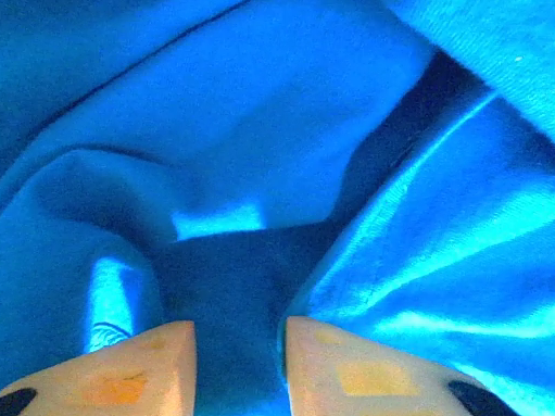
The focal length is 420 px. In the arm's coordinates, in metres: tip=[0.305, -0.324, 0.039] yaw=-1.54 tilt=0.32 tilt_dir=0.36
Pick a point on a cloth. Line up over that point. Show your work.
Cloth: at (223, 127)
Going straight down, the gripper lands at: (242, 331)
Error right in the picture ≈ -0.004 m
Error up in the picture ≈ 0.046 m
Picture right, in the arm's axes = (cos(yaw), sin(yaw)) = (cos(-1.54), sin(-1.54)) = (0.031, -1.000)
Picture up, in the arm's axes = (-sin(yaw), cos(yaw)) = (1.000, 0.031)
Move = error right * picture right + error up * picture up = -0.004 * (0.031, -1.000) + 0.046 * (1.000, 0.031) = (0.046, 0.005) m
Goal = tip + move = (0.305, -0.324) + (0.046, 0.005) = (0.351, -0.319) m
Length of the move = sqrt(0.046^2 + 0.005^2) = 0.046 m
Already lined up (within 0.02 m)? 0.046 >= 0.02, so no
